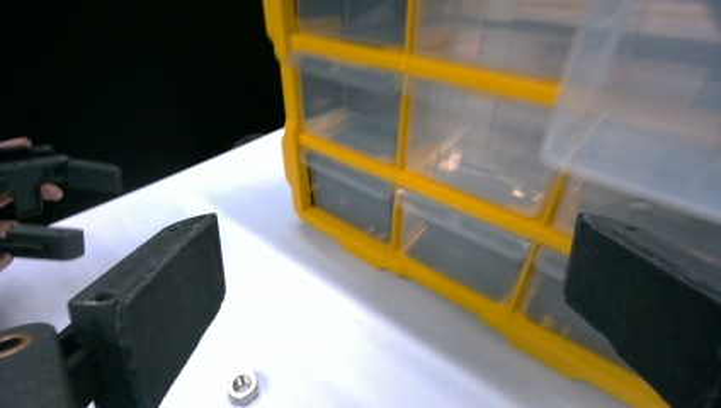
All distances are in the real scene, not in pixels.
Could you work out the distance between point x=453, y=138 and point x=567, y=157? Straight line: 14.1 cm.
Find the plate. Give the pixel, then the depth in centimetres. I don't see any plate in this image.
Does this frame include the nut? Yes.
